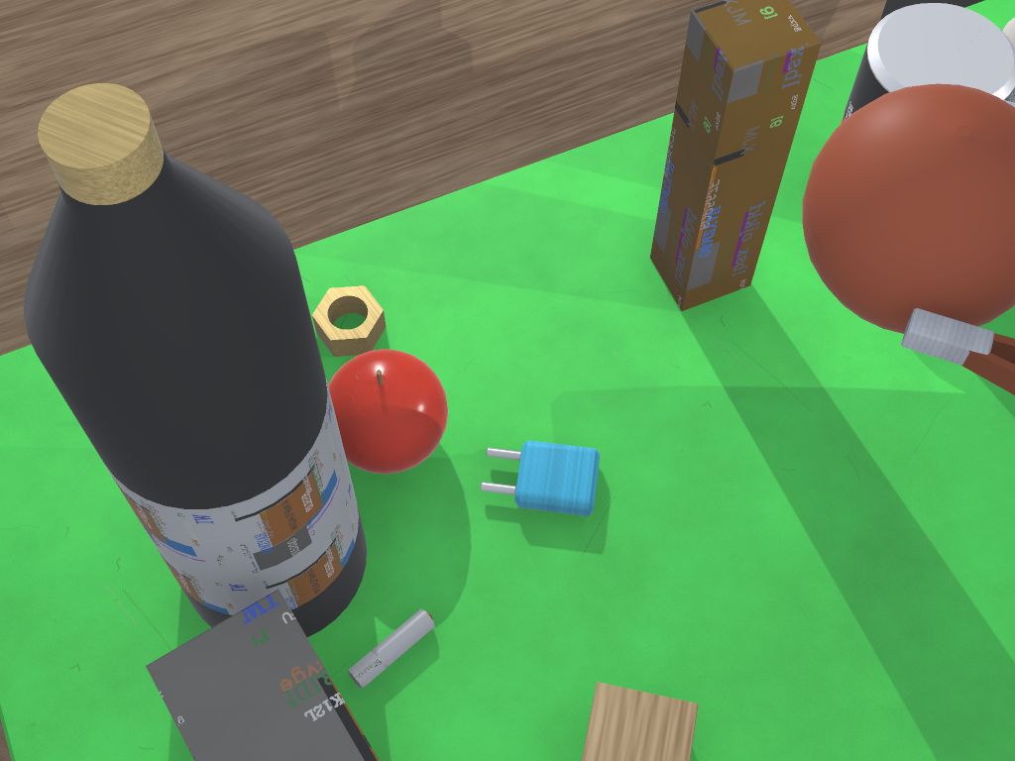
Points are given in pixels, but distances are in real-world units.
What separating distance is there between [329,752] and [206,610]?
0.387 ft

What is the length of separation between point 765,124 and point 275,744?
33.3 cm

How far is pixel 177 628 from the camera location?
1.970 feet

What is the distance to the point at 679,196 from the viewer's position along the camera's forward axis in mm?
632

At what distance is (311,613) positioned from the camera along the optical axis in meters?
0.58

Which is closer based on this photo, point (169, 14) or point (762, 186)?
point (762, 186)

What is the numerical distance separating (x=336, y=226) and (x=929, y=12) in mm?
568

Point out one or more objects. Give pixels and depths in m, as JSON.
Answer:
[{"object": "bottle", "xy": [192, 365], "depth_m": 0.390}, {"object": "box", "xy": [730, 143], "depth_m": 0.571}]

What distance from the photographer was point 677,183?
0.63m

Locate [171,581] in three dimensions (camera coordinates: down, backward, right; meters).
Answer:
(0.095, -0.612, -0.160)

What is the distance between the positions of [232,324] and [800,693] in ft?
1.09

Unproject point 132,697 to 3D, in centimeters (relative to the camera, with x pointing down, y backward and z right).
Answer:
(14.4, -58.5, -17.0)

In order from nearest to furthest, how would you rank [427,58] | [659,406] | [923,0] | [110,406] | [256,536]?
[110,406] → [256,536] → [659,406] → [427,58] → [923,0]

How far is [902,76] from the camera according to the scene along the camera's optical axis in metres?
0.62

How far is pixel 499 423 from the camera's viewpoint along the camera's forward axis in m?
0.65

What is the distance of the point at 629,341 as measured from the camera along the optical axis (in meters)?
0.68

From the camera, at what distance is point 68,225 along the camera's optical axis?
368 mm

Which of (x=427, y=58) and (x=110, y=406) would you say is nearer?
(x=110, y=406)
